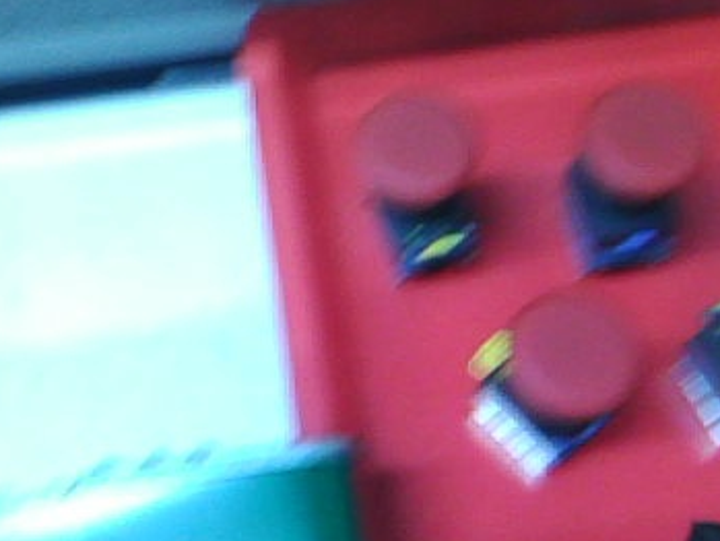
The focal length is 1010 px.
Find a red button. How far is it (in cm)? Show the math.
Location: (576, 349)
Edges: (575, 290), (575, 422)
Span in pixels = 422 − 290 = 132 px
True span ≈ 3.7 cm
Distance = focal length × true span / span in pixels = 1010 × 3.7 / 132 = 28.3 cm
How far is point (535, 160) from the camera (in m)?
0.387
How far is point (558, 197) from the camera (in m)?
0.381
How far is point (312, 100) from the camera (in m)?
0.399
